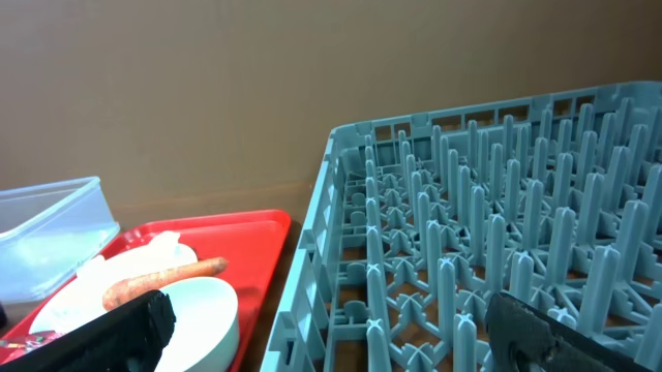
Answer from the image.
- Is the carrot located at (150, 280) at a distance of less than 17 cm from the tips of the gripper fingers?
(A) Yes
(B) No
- B
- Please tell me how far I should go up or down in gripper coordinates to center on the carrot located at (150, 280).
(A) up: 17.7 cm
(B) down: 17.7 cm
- B
